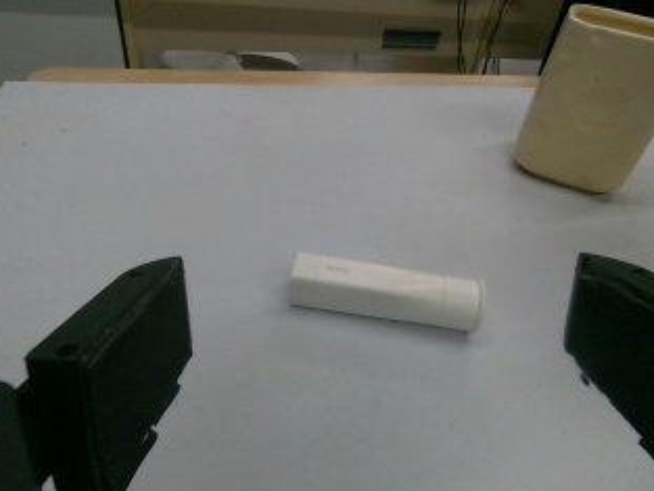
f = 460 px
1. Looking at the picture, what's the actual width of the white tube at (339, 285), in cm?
2.2cm
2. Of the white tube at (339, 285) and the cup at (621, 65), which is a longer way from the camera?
the cup
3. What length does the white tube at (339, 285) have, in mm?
86mm
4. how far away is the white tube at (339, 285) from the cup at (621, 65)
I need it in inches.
9.2in
